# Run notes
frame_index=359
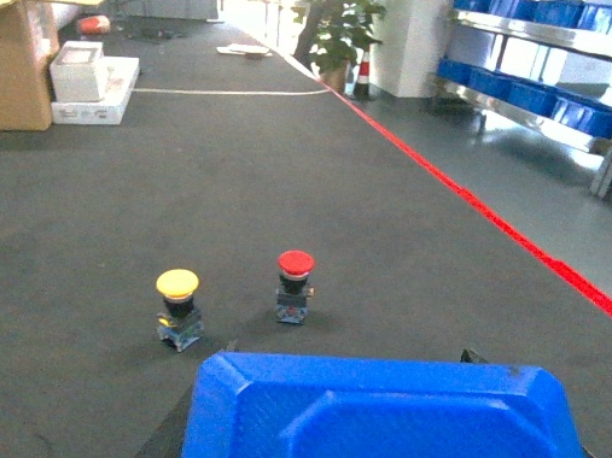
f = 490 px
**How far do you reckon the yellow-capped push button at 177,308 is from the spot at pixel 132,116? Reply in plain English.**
The estimated distance from the spot at pixel 132,116 to the yellow-capped push button at 177,308 is 828 mm.

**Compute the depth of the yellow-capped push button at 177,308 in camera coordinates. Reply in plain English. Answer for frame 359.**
Along the camera's viewing axis, the yellow-capped push button at 177,308 is 466 mm out.

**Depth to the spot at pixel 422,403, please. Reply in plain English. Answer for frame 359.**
The camera is separated from the spot at pixel 422,403 by 62 mm.

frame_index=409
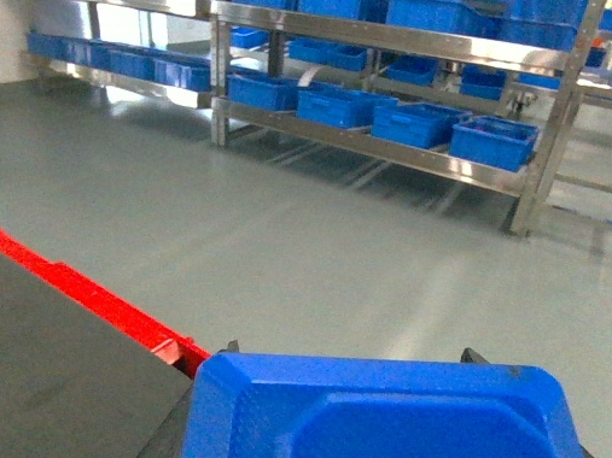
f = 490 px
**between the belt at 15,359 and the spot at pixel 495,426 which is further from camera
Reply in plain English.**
Between the belt at 15,359 and the spot at pixel 495,426, the more distant from the lens is the belt at 15,359.

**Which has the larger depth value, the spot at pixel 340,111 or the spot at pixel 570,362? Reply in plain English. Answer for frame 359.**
Of the two, the spot at pixel 340,111 and the spot at pixel 570,362, the farther is the spot at pixel 340,111.

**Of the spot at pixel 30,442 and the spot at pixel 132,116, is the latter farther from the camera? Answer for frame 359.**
yes

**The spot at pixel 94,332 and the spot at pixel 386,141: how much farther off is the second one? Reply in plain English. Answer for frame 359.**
The depth of the spot at pixel 386,141 exceeds that of the spot at pixel 94,332 by 663 mm.

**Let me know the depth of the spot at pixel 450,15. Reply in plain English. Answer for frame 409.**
The spot at pixel 450,15 is at a depth of 2309 mm.

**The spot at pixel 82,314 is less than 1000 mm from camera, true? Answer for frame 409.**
yes

